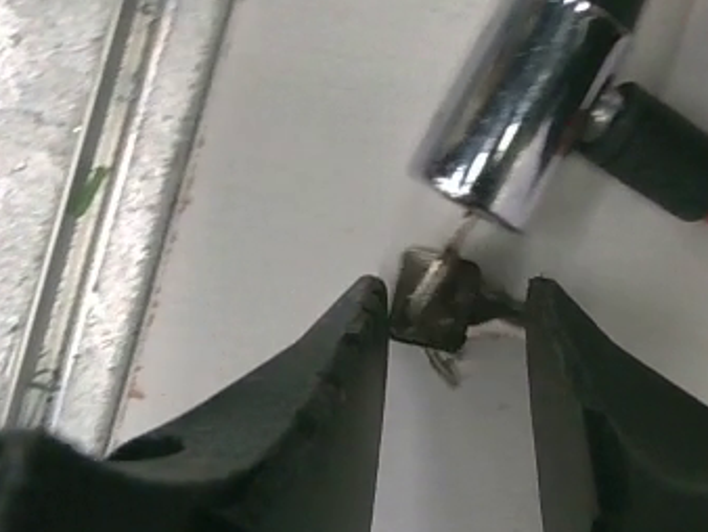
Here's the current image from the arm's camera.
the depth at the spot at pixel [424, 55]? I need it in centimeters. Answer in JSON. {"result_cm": 15}
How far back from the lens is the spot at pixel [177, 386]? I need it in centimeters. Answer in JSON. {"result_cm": 16}
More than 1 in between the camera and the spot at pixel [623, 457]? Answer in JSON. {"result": true}
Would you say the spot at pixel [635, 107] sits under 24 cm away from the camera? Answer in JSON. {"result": true}
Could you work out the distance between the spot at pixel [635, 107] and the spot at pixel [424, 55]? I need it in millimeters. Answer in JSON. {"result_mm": 41}
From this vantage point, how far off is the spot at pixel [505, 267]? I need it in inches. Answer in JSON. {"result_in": 6}
